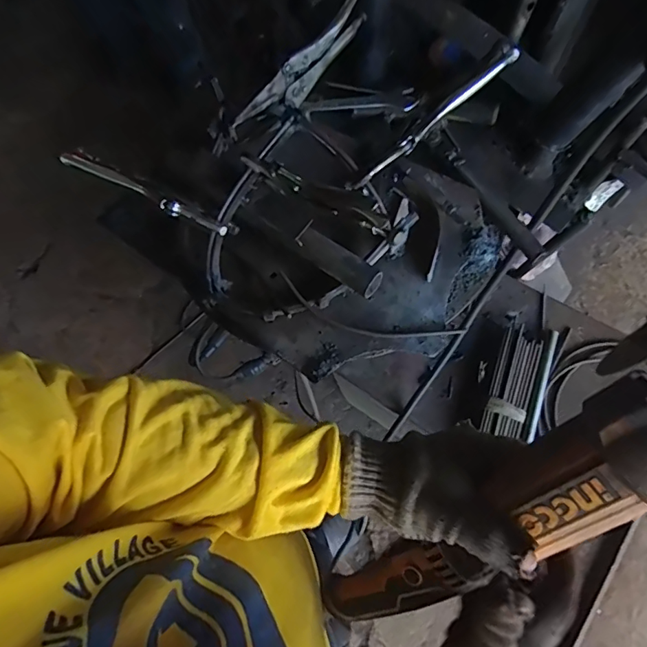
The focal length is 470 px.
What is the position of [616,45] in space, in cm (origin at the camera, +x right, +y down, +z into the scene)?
(26.6, -25.2, 42.1)

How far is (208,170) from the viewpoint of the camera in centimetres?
52.1

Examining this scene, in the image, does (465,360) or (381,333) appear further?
(465,360)

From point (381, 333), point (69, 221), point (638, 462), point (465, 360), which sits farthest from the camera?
point (69, 221)

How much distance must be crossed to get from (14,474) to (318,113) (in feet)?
1.761

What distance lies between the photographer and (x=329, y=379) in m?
0.976

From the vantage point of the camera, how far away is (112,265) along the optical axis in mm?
1545

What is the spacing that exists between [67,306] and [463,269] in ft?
4.781

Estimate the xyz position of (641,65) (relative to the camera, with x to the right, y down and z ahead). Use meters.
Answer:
(0.285, -0.231, 0.416)

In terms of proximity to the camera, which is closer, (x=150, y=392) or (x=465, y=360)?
(x=150, y=392)

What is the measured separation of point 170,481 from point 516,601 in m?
0.221

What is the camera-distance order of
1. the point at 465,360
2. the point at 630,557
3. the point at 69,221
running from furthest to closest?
1. the point at 69,221
2. the point at 630,557
3. the point at 465,360

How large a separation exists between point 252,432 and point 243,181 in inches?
9.91

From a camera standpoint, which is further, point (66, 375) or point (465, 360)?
point (465, 360)

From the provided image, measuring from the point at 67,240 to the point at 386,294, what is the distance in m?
1.406

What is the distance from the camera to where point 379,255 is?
0.523 meters

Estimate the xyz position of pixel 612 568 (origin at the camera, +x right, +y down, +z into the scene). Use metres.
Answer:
(0.686, 0.582, 1.129)

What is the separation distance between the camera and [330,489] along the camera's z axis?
32.0cm

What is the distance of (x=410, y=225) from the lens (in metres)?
0.526

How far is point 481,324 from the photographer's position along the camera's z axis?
2.720 feet

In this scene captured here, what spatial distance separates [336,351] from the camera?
1.677 ft

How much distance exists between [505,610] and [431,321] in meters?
0.288

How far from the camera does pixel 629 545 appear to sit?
1.149 m
